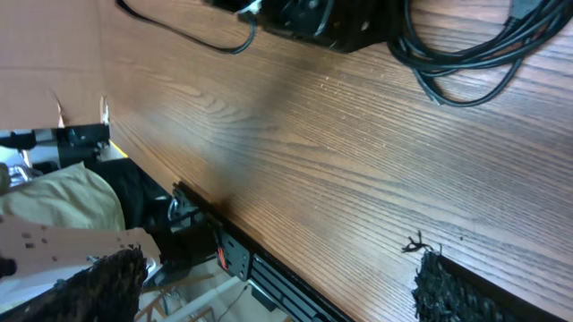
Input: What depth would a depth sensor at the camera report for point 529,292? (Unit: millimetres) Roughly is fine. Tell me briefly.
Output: Approximately 241 mm.
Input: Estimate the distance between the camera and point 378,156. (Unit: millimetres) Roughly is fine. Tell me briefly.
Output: Roughly 307 mm.
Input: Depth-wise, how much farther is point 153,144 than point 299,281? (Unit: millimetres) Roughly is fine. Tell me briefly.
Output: About 246 mm further away.
